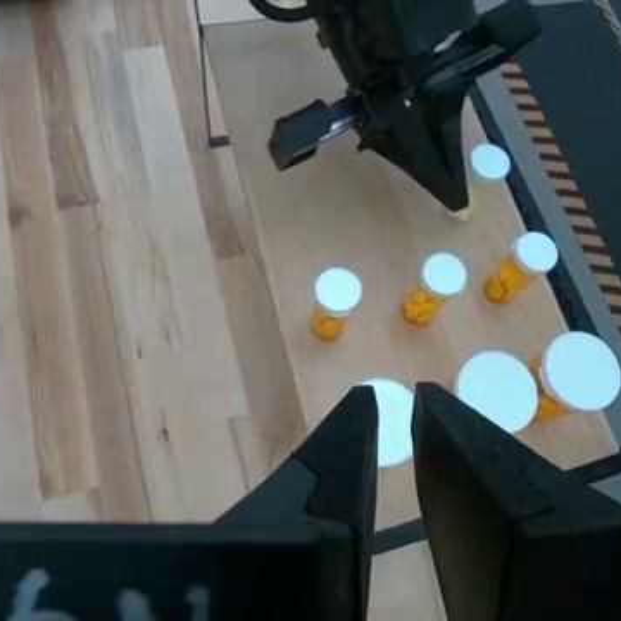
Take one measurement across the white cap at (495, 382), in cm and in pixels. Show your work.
True size: about 4.5 cm
Endpoints: (466, 362), (536, 412)
Apparent size = sqrt((536 - 466)^2 + (412 - 362)^2) = 86 px
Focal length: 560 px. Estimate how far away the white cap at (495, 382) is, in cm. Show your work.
Distance from the camera = focal length * true size / apparent size = 560 * 4.5 / 86 = 29.3 cm
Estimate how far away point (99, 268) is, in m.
0.52
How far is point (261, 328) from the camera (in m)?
0.52
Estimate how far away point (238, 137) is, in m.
0.41
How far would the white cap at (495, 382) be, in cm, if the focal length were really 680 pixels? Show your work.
Distance from the camera = focal length * true size / apparent size = 680 * 4.5 / 86 = 35.6 cm
